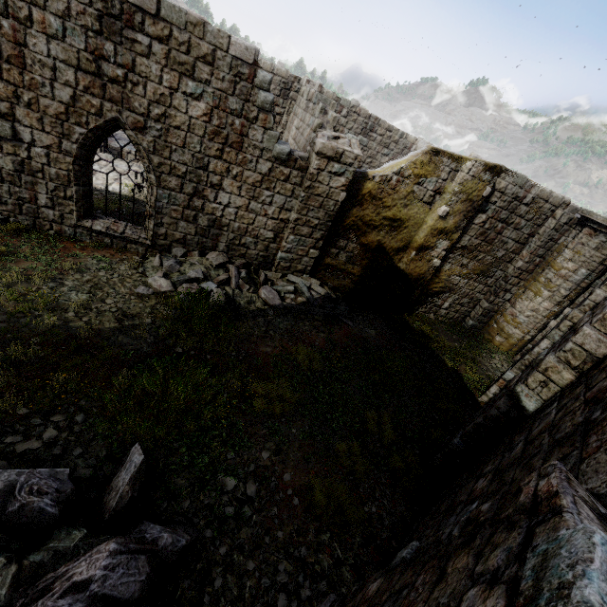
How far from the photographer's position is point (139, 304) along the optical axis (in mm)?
7879

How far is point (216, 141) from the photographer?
8398 mm

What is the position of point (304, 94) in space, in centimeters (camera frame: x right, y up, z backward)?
(6, 933, -1354)

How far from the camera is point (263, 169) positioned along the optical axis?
8.98m

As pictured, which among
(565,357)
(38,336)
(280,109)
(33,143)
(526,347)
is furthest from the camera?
(280,109)

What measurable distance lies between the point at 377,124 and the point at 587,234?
38.8ft

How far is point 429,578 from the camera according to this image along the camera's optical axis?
74.5 inches

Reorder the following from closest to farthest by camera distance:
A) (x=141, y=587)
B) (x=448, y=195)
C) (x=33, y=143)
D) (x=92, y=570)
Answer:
(x=92, y=570)
(x=141, y=587)
(x=33, y=143)
(x=448, y=195)

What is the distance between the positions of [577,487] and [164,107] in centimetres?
997

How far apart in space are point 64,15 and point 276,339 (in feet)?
28.6

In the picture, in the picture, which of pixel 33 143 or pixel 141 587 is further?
pixel 33 143

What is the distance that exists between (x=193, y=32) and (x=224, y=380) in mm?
8012

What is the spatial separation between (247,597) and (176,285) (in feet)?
22.9

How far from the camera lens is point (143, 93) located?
7.57m

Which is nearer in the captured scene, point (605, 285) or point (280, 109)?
point (605, 285)

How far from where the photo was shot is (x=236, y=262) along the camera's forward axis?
10.4 meters

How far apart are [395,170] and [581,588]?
10.3 m

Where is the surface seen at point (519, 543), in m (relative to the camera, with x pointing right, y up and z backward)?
(1.01, -1.12, -1.42)

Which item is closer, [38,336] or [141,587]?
[141,587]

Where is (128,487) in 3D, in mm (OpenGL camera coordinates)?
(-2385, -2514, -4137)

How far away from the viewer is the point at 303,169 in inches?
360

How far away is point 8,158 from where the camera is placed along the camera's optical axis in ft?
25.9

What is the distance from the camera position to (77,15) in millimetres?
6586
